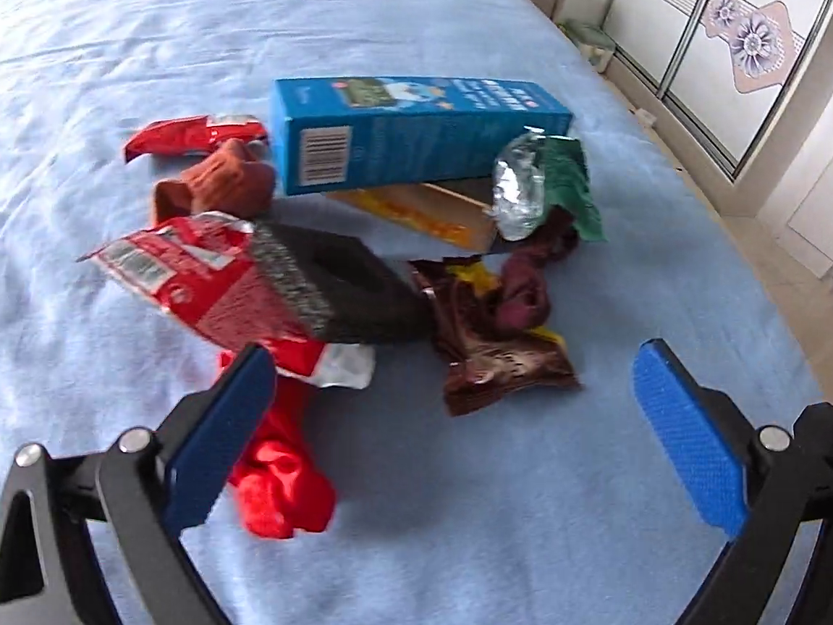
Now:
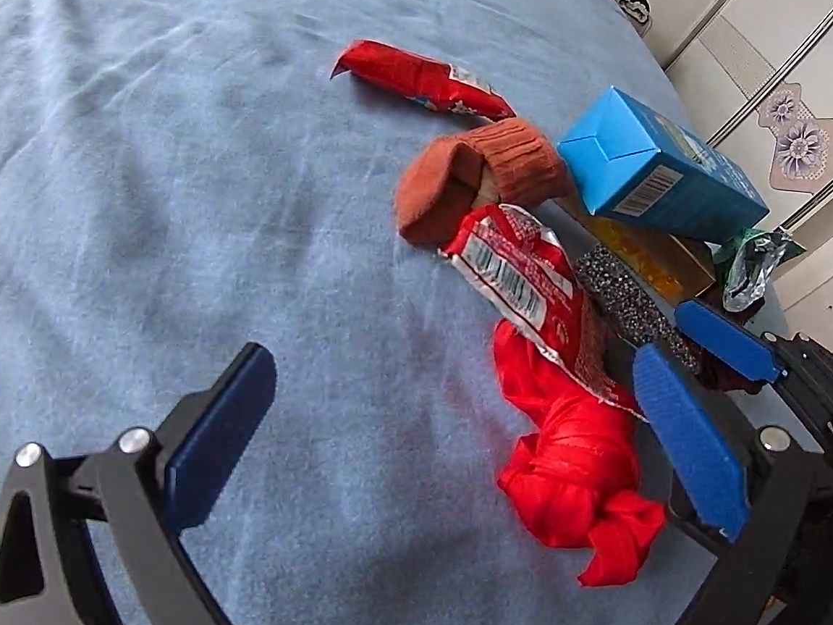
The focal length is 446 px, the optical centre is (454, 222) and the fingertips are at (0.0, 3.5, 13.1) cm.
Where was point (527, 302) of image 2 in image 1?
[149, 275]
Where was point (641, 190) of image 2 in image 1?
[312, 158]
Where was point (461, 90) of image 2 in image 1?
[218, 131]
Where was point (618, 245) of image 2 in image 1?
[386, 211]
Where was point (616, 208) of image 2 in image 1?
[304, 183]
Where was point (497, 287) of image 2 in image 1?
[122, 270]
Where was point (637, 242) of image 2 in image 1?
[404, 202]
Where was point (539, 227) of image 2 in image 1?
[230, 221]
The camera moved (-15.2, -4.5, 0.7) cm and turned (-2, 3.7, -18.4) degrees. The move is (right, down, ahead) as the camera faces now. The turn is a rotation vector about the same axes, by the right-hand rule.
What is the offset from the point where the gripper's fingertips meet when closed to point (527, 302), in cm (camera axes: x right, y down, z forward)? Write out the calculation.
Match in image 1: (149, 275)
Lens distortion: too large to triangulate
Estimated depth ≈ 12.9 cm
Right of the camera = (x - centre x) * depth / focal length = (527 - 454) * 12.9 / 446 = 2.1 cm
Down from the camera = (y - centre y) * depth / focal length = (302 - 222) * 12.9 / 446 = 2.3 cm
Offset = (right, down, depth) - fingertips = (2.1, 2.3, 12.9) - (0.0, 3.5, 13.1) = (2.1, -1.2, -0.2) cm
Between the fingers? maybe
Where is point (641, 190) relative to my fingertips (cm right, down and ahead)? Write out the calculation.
Match in image 1: (312, 158)
Lens distortion: small
With the camera's turn undone = (312, 158) rotated by (2, -3.7, 18.4) degrees = (310, 93)
Parallax in x = 310 - 641 = -331 px
Pixels from centre = 310 - 454 = -144 px
Depth = (focal length * move right - pixels from centre * move ahead) / parallax = (446 * (-15.2) - (-144) * 0.7) / (-331) = (-6779.2 - (-100.8)) / (-331) = -6678.4 / (-331) = 20.2 cm
Right of the camera ≈ 9.0 cm
Down from the camera ≈ -1.5 cm
Offset = (right, down, depth) - fingertips = (9.0, -1.5, 20.2) - (0.0, 3.5, 13.1) = (9.0, -5.0, 7.1) cm
Between the fingers? no
